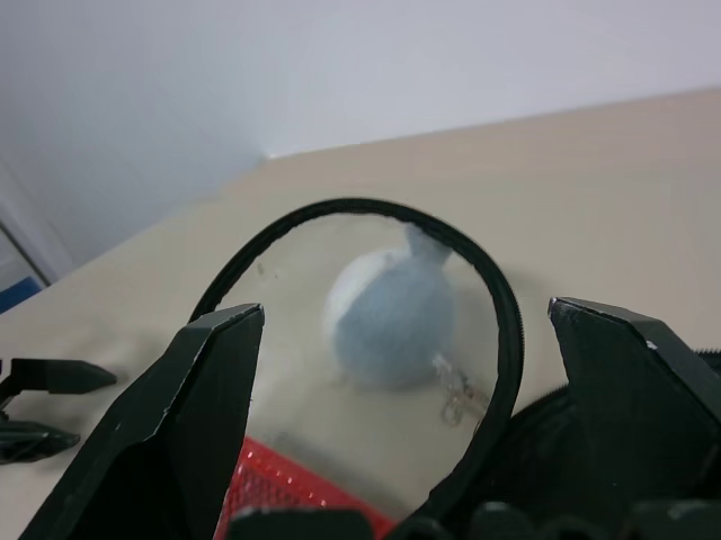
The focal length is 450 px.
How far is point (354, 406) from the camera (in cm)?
25.3
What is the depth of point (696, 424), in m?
0.060
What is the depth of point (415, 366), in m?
0.235
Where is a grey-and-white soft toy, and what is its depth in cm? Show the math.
Location: (389, 304)
Edge pixels: (389, 250), (389, 388)
Apparent size = 388 - 250 = 138 px
Actual size ~ 7.6 cm
Depth = focal length * actual size / apparent size = 450 * 7.6 / 138 = 24.8 cm
